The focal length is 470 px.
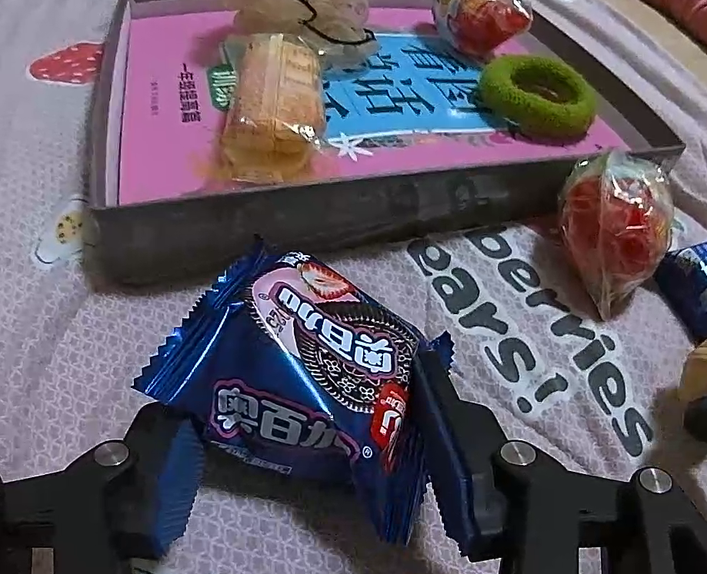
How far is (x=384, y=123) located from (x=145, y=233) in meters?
0.13

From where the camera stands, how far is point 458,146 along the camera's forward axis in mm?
225

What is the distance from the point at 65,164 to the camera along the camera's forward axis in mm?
176

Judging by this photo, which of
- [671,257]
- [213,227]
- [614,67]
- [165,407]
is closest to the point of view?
[165,407]

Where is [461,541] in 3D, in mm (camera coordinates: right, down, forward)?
(19, 44, 72)

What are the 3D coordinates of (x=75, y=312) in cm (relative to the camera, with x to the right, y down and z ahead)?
(-9.1, 1.0, 13.7)

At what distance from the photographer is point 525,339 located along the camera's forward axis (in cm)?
16.0

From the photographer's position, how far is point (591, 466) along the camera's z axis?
5.13 inches

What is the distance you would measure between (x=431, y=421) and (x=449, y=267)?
3.68 inches

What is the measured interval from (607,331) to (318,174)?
135 mm

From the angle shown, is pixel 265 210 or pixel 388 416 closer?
pixel 388 416

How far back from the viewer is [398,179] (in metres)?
0.16

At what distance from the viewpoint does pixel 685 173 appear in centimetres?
25.1

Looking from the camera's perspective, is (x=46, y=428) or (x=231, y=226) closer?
(x=46, y=428)

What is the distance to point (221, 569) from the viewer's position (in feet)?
0.33

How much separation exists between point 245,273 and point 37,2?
347 mm

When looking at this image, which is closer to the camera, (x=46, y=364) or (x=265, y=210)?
(x=46, y=364)

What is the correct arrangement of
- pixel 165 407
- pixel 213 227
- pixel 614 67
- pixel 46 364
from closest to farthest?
pixel 165 407 → pixel 46 364 → pixel 213 227 → pixel 614 67

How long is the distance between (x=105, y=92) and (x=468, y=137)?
0.583 ft

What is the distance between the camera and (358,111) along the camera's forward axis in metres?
0.23

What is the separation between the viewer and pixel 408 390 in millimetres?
113

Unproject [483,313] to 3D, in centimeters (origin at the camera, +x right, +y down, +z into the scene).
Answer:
(4.7, 1.0, 16.8)
